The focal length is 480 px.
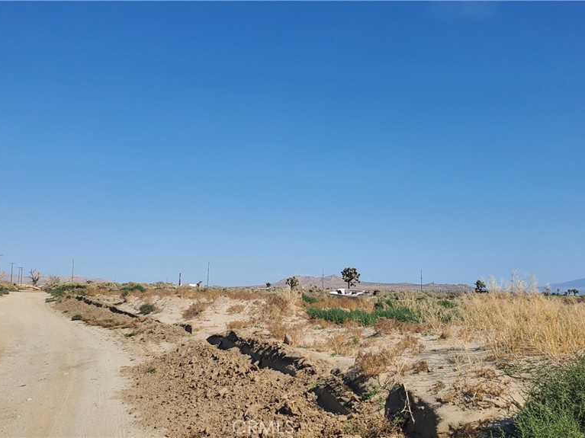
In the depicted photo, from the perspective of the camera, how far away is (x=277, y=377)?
36.7 ft

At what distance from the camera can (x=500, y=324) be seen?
9.36 meters

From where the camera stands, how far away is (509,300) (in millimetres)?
10603

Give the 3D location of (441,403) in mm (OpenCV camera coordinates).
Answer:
(2143, 2670, 7038)

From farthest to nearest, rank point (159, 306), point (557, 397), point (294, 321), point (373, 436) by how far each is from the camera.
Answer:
point (159, 306), point (294, 321), point (373, 436), point (557, 397)

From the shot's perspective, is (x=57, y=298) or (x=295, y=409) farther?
(x=57, y=298)

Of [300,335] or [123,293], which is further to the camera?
[123,293]

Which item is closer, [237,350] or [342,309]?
[237,350]

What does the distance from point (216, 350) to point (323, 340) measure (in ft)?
11.1

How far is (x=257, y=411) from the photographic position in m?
9.27

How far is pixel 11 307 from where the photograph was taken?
1667 inches

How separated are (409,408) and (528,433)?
2144 millimetres

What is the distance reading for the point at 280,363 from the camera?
11.9 metres

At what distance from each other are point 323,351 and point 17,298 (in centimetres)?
5800

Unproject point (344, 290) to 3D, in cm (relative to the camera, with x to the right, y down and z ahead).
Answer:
(745, 1040, 7004)

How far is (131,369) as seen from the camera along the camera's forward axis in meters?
14.9

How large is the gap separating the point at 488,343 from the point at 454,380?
2.00m

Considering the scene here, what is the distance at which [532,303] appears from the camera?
9.59 m

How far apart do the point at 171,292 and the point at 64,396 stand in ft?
87.7

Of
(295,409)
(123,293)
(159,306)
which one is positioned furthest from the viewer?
(123,293)

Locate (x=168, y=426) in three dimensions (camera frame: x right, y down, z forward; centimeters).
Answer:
(-239, 404, 932)

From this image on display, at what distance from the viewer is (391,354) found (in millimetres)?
9981

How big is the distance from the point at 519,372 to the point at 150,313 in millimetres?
25255
